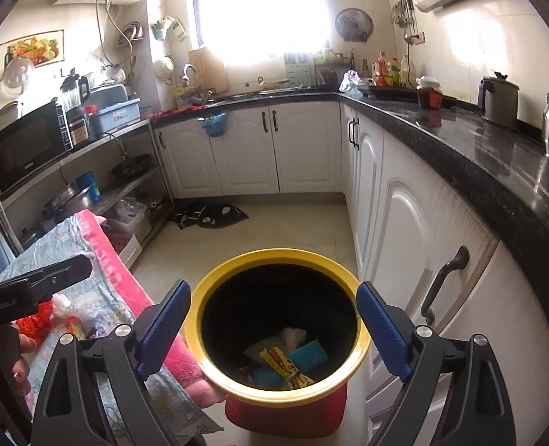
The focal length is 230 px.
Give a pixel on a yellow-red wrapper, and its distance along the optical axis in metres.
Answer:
(286, 367), 0.356 metres

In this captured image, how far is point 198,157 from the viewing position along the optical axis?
1443 mm

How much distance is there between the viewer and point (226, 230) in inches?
55.36

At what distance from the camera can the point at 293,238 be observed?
1268 mm

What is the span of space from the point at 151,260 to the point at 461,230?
1.429 m

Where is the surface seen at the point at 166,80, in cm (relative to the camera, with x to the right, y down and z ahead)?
(-93.1, -123.2, 150.0)

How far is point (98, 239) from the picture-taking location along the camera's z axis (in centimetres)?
43.6

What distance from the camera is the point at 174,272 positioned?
1.126 m

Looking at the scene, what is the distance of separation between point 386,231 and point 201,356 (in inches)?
17.55

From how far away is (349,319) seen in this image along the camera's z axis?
0.322 m

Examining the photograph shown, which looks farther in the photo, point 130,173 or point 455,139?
point 130,173

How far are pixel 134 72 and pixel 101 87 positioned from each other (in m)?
0.489

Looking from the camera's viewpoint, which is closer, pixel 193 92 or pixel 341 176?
pixel 341 176

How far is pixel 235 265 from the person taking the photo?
385mm

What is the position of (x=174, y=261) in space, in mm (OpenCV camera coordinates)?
(-578, 220, 1205)

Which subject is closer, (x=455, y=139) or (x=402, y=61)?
(x=455, y=139)

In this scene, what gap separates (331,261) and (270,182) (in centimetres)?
116.0

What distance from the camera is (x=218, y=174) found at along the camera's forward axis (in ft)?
4.928

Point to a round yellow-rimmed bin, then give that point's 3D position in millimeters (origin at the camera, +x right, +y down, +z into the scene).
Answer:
[216,378], at (-67, 180, 212)
